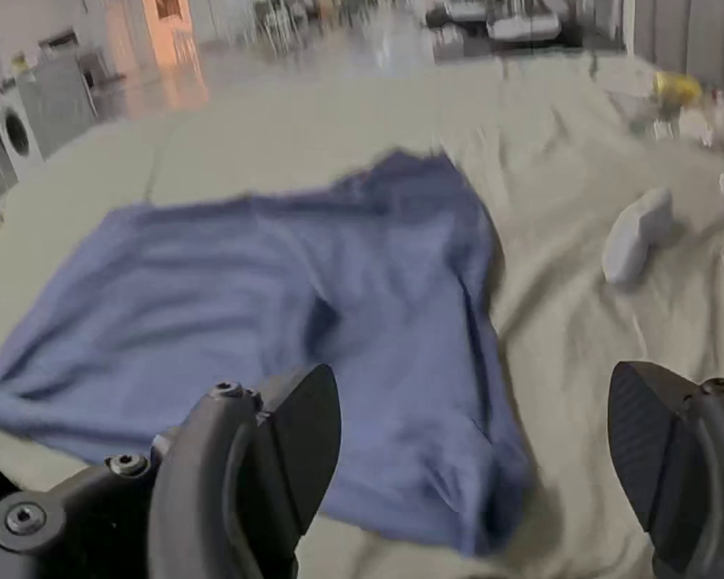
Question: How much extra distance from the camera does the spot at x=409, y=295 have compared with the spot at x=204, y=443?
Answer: roughly 0.323 metres

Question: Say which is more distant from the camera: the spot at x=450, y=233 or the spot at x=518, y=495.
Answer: the spot at x=450, y=233

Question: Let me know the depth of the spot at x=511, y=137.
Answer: roughly 0.582 metres

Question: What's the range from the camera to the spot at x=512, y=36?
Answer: roughly 2.270 metres

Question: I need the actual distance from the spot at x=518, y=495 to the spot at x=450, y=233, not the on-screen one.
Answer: roughly 0.274 metres

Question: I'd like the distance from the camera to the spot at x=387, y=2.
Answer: roughly 5.562 metres

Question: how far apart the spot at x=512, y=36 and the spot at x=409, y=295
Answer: roughly 2.741 metres

